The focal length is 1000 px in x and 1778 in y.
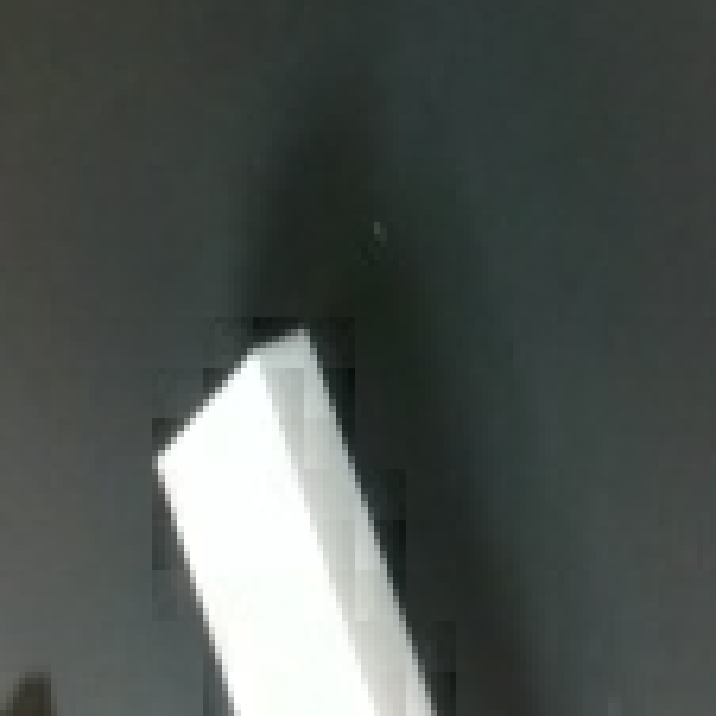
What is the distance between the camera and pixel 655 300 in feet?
0.591

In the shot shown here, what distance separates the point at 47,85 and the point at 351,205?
6.5 centimetres

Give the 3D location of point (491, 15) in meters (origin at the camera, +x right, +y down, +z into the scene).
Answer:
(0.025, -0.036, 0.185)

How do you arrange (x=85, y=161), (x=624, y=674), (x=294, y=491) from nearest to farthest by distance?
(x=294, y=491), (x=624, y=674), (x=85, y=161)

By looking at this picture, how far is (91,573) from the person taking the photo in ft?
0.683

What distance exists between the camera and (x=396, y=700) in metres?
0.173

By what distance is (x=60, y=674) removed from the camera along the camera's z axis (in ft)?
0.691

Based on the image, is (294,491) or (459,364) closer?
(294,491)

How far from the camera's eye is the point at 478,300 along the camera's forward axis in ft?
0.615

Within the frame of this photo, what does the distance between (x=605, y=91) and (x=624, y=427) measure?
3.5cm

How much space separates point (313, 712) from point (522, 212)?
6.4 centimetres

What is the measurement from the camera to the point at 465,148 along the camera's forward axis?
7.35 inches

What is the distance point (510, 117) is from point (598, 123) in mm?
16

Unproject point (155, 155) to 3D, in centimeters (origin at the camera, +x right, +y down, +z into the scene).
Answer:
(-4.0, -2.3, 20.1)

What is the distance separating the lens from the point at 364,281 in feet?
0.631

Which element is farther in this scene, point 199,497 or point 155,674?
point 155,674

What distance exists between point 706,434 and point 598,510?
0.021 m

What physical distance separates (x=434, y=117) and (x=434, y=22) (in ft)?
0.033

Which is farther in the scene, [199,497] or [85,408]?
[85,408]

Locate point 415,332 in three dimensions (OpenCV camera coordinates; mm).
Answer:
(11, -3, 191)

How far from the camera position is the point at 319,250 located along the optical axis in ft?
0.637

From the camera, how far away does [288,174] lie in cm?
19.5

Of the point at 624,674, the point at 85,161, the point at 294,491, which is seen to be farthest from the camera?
the point at 85,161
